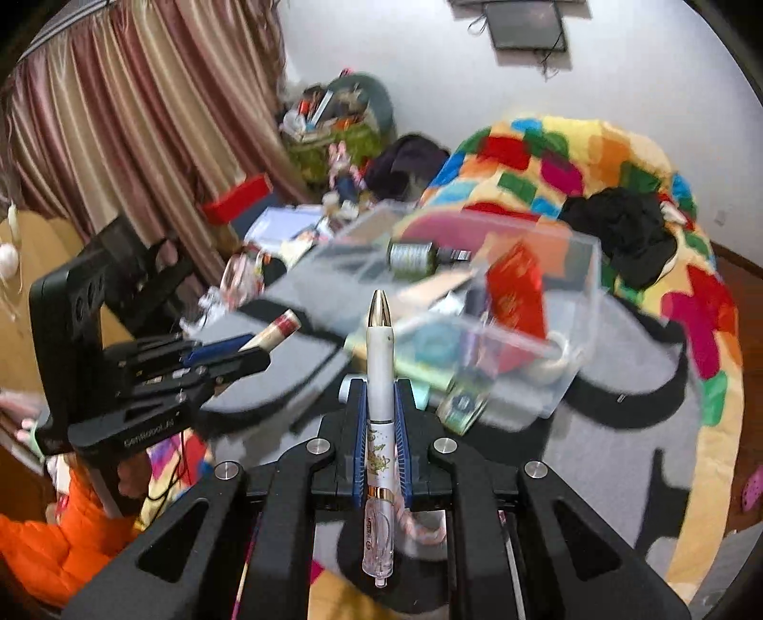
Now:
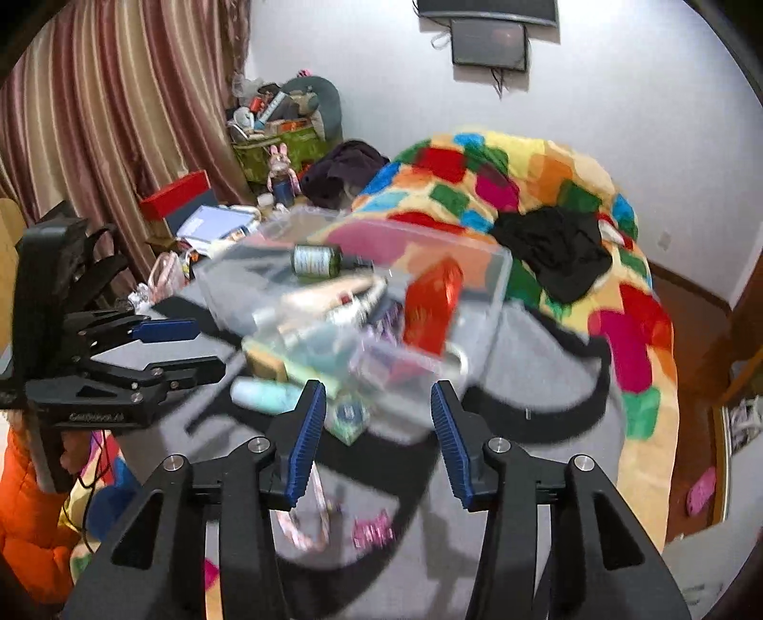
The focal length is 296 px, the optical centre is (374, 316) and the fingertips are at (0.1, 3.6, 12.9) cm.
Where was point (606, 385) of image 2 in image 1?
[685, 370]
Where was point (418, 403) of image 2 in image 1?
[525, 390]
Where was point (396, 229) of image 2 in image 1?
[479, 220]
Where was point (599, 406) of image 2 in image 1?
[679, 391]
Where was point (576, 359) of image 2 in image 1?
[659, 345]
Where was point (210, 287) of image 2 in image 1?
[303, 286]
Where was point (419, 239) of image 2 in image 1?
[499, 229]
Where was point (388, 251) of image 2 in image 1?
[471, 242]
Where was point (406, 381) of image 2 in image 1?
[514, 370]
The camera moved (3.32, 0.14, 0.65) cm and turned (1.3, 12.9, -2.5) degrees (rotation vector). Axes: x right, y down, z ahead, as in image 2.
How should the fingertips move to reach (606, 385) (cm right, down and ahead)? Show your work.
Same point in image 1: (685, 370)
Lens distortion: too large to triangulate
Estimated depth ≈ 20.7 cm
Right of the camera ≈ 21.6 cm
Down from the camera ≈ 6.4 cm
Offset = (right, down, depth) - fingertips = (21.6, 6.4, 20.7) - (0.1, 3.6, 12.9) = (21.5, 2.8, 7.8) cm
Would the fingertips close on that exact spot? no
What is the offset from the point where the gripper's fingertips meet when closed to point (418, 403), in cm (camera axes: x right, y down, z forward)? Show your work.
Same point in image 1: (525, 390)
Lens distortion: too large to triangulate
Estimated depth ≈ 19.4 cm
Right of the camera ≈ 3.0 cm
Down from the camera ≈ 5.9 cm
Offset = (right, down, depth) - fingertips = (3.0, 5.9, 19.4) - (0.1, 3.6, 12.9) = (2.9, 2.3, 6.5) cm
Would the fingertips close on that exact spot? no
